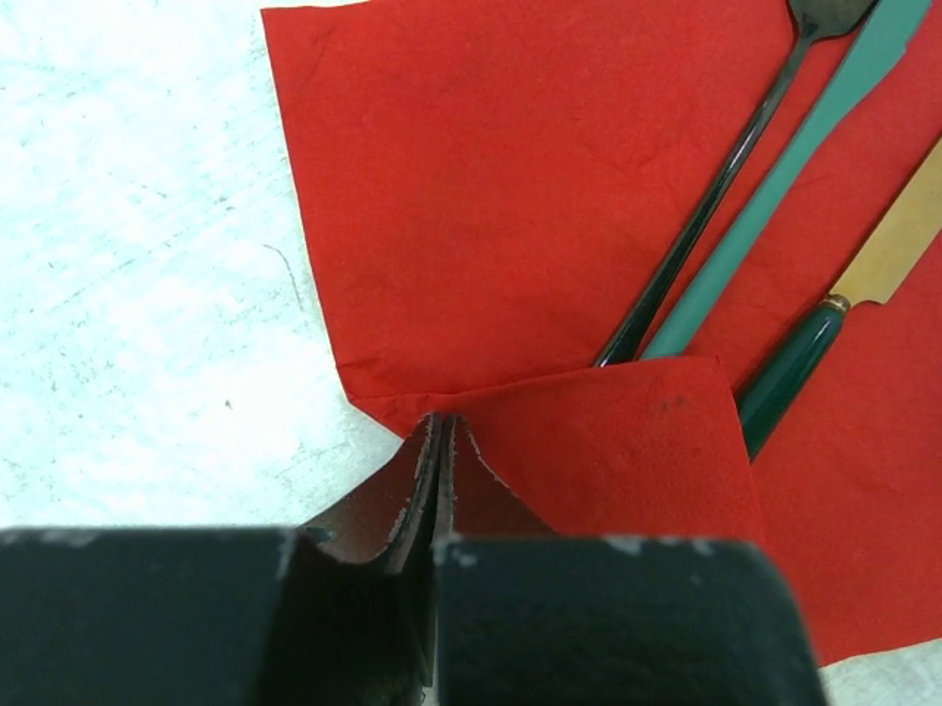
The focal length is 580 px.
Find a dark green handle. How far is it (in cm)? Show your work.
Position in the image: (763, 403)
Edge pixels: (743, 431), (835, 296)
Span in the image = √((835 - 743)² + (431 - 296)²) = 163 px
Actual span ≈ 4.5 cm
Distance = focal length · actual span / span in the image = 580 · 4.5 / 163 = 16.0 cm
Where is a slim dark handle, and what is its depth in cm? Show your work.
Position in the image: (623, 346)
Edge pixels: (611, 364), (806, 54)
Span in the image = √((806 - 611)² + (364 - 54)²) = 366 px
Actual span ≈ 10.4 cm
Distance = focal length · actual span / span in the image = 580 · 10.4 / 366 = 16.5 cm
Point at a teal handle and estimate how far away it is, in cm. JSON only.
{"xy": [885, 28], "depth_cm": 16.0}
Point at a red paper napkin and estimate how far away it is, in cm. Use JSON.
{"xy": [502, 158], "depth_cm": 15.7}
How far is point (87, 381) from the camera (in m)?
0.149
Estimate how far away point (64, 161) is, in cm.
15.0
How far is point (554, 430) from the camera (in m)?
0.150
